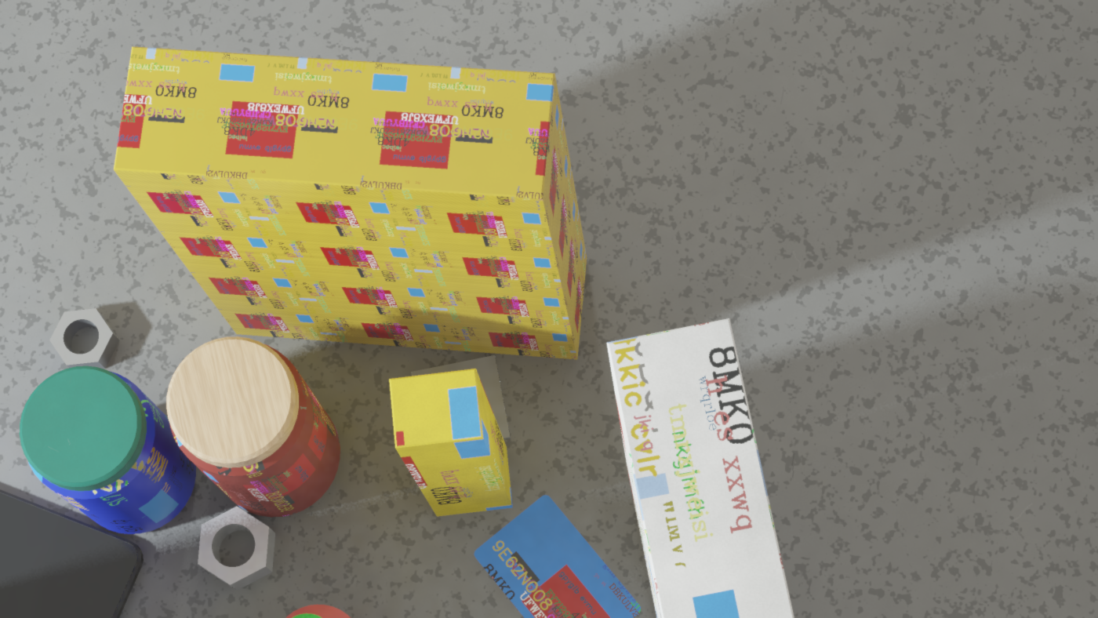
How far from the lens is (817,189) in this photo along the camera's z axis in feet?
4.48

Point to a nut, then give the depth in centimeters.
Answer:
(214, 540), 131.6 centimeters

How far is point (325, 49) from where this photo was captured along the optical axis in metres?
1.41

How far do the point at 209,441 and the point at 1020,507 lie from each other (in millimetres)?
452

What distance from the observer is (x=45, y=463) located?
1.22 meters

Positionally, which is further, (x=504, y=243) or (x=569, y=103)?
(x=569, y=103)

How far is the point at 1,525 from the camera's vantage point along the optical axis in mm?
1334

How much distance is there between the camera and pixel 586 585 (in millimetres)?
1311

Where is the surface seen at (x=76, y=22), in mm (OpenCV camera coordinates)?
(-287, -174, 1424)

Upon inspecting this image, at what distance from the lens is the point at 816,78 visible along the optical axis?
4.538 feet

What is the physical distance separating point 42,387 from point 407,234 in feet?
0.75

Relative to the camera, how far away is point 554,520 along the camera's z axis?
1.32 metres

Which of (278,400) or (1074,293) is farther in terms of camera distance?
(1074,293)

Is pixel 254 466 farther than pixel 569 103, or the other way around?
pixel 569 103

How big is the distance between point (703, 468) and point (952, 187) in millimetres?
404

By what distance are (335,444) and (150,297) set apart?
15.1 centimetres

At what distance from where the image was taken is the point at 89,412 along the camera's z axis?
4.010 ft

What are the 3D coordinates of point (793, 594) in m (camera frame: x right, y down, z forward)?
(0.136, 0.158, 1.302)
